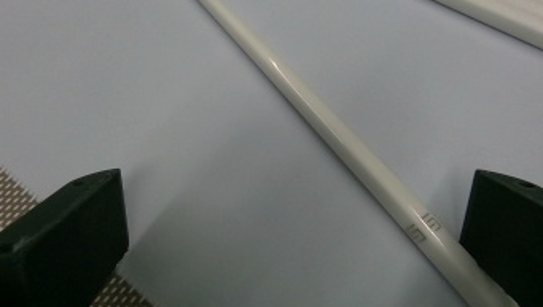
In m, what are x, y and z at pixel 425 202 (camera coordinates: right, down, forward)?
(0.046, 0.015, 0.104)

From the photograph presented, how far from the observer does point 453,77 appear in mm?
123

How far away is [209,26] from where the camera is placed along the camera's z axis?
0.134m

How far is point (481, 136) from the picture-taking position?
0.113 meters

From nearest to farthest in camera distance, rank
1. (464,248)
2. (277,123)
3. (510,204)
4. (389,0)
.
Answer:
1. (510,204)
2. (464,248)
3. (277,123)
4. (389,0)

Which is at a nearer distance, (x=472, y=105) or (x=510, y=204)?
(x=510, y=204)

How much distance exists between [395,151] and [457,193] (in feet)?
0.071

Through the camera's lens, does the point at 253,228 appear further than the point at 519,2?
No

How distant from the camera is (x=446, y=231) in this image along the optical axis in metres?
0.099

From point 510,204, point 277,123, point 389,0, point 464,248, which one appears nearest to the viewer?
point 510,204

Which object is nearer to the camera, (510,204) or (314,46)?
(510,204)

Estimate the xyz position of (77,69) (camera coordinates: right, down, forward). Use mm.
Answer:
(-72, -31, 126)

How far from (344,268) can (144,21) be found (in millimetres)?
117

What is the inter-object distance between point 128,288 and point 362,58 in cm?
10.7

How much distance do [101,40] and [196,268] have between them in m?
0.095

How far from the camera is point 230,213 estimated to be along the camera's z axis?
0.339 ft

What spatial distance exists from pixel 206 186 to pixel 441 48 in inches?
3.86

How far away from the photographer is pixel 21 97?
12.2 cm

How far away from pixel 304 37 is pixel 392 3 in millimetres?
39

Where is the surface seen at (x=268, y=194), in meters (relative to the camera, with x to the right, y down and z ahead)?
(-0.001, 0.013, 0.106)

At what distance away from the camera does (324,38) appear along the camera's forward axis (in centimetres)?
13.0

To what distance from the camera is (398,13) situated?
13.5 centimetres

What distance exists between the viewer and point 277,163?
0.361 feet
